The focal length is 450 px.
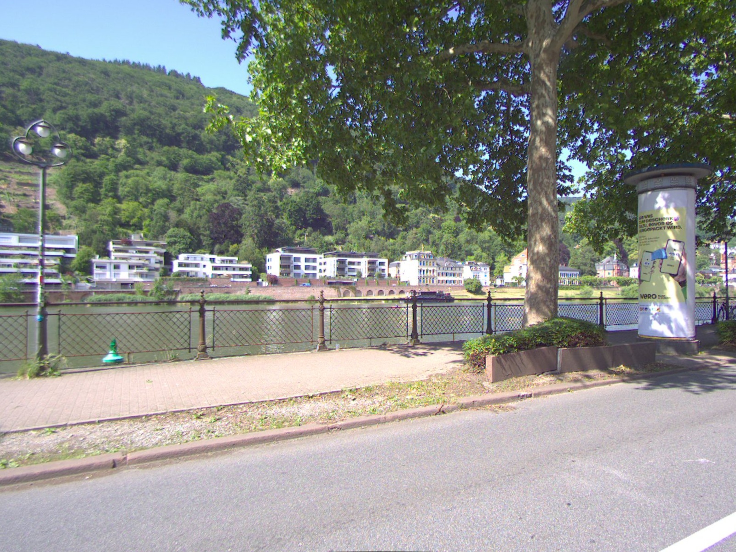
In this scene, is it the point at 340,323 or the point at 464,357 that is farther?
the point at 340,323

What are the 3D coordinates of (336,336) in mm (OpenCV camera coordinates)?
(-721, 1313, 10350)

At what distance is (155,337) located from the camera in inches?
335

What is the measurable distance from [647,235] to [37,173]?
12496 millimetres

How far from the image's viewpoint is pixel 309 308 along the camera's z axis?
1005cm

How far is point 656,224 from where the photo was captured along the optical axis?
1061 cm

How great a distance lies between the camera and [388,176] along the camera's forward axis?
1014 cm

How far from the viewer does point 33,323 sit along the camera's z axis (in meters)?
7.32

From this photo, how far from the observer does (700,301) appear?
18066 millimetres

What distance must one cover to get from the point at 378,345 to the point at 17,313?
6618 millimetres

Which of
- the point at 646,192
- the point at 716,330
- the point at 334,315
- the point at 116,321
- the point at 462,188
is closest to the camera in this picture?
the point at 116,321

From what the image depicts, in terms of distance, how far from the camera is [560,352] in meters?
7.79

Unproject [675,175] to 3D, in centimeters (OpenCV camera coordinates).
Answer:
(728, -228, 1045)

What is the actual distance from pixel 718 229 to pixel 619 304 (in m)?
6.70

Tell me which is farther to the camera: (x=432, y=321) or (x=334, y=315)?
(x=432, y=321)

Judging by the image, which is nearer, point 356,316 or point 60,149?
point 60,149

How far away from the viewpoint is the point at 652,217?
35.0 ft

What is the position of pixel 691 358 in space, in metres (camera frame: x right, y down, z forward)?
(6.91, 1.69, 9.40)

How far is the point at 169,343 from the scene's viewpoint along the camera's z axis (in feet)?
28.5

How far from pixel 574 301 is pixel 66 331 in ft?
44.3

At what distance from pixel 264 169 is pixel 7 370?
5.15 m

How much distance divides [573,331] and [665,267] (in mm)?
4337

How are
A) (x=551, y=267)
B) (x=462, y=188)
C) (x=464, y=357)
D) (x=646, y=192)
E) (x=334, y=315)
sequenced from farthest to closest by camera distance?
(x=462, y=188) → (x=646, y=192) → (x=334, y=315) → (x=551, y=267) → (x=464, y=357)
